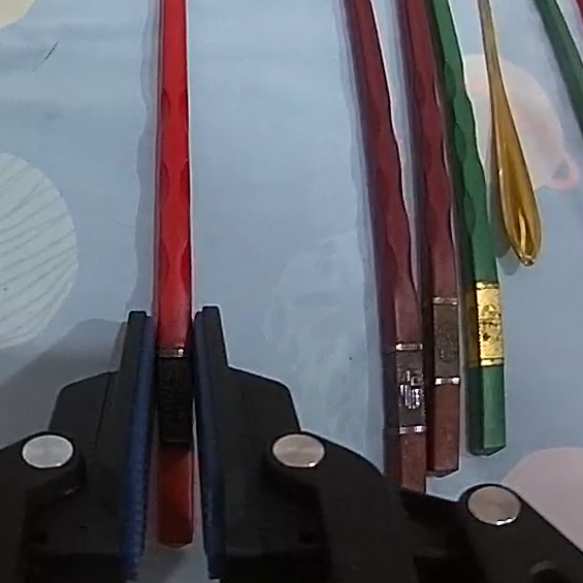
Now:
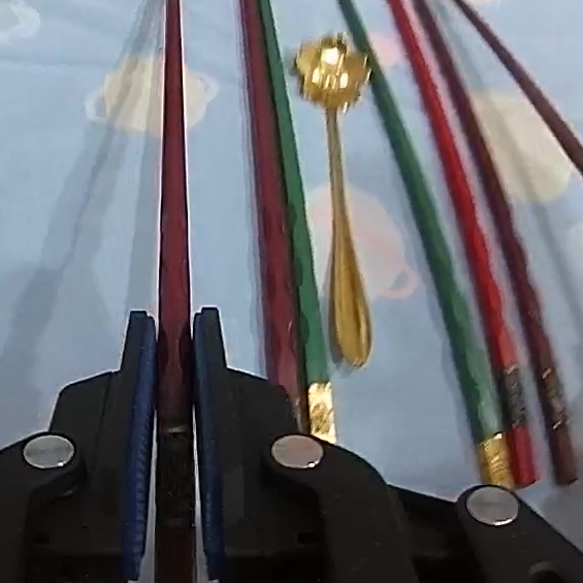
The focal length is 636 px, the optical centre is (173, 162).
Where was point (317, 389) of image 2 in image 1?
[484, 288]
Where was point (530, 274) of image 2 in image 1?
out of view
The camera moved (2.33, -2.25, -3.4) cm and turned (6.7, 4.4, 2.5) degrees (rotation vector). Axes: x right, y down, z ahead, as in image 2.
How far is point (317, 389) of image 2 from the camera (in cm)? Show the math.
Match in image 1: (484, 288)
Lens distortion: too large to triangulate
Estimated depth ≈ 17.0 cm
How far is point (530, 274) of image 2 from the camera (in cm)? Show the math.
Match in image 1: out of view, so can't triangulate
Estimated depth ≈ 20.1 cm
